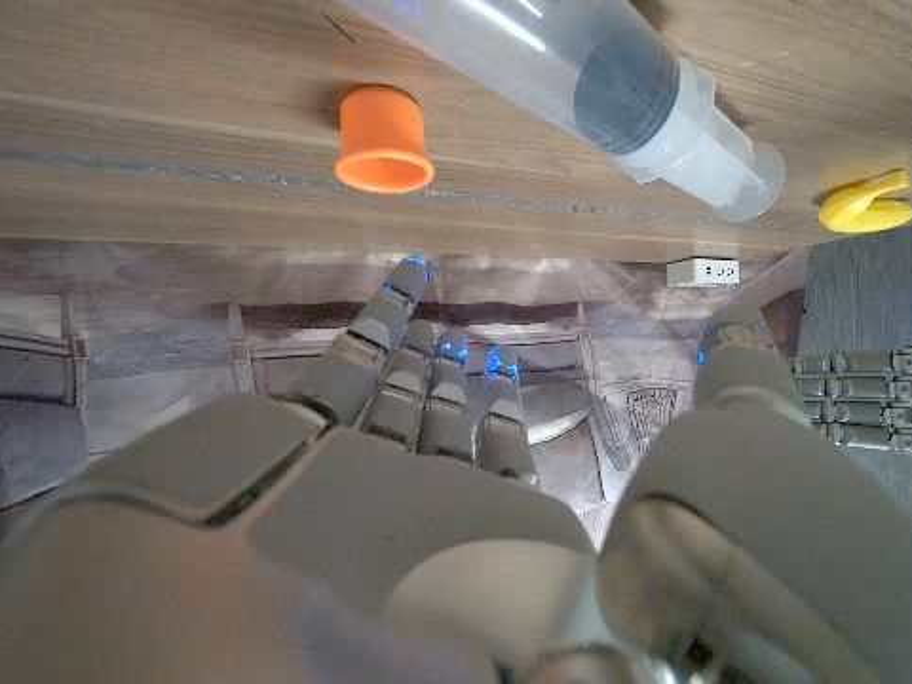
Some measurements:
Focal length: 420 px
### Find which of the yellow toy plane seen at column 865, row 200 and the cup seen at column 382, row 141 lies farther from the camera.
The yellow toy plane is more distant.

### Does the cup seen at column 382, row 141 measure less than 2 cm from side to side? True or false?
false

